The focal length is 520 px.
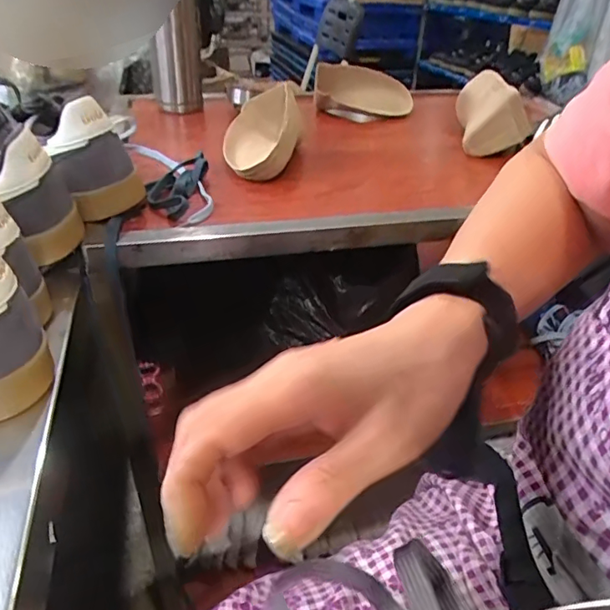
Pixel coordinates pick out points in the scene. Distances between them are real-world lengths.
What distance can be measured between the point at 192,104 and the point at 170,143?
9.9cm

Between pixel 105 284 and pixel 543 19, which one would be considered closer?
pixel 105 284

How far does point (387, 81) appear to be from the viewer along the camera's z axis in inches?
35.22

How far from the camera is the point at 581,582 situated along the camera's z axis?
0.795 feet

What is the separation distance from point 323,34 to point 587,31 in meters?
0.896

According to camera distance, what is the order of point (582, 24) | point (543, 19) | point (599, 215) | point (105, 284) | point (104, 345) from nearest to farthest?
point (599, 215)
point (105, 284)
point (104, 345)
point (582, 24)
point (543, 19)

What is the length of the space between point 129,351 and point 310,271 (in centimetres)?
23.2

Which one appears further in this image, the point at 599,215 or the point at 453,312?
the point at 599,215

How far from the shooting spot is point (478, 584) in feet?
0.984

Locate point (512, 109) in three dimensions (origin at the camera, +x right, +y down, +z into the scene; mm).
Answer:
(266, -251, 663)

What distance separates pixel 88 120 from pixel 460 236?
336 mm

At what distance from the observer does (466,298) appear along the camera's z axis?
0.226m

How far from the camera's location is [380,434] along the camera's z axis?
18.4cm

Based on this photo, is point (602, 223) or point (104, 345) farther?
point (104, 345)

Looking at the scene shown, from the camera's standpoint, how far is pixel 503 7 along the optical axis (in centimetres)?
174.9

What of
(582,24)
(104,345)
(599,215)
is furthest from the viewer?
(582,24)

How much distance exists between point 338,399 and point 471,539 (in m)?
0.204

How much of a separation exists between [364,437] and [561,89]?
1539mm

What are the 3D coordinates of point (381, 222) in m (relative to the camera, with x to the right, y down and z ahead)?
(0.075, -0.081, 0.510)

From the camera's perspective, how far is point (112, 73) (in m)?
1.266

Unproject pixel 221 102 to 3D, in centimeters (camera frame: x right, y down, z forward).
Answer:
(-14.3, -34.9, 89.1)

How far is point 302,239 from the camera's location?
49.4cm

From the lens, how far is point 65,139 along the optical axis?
0.457 m
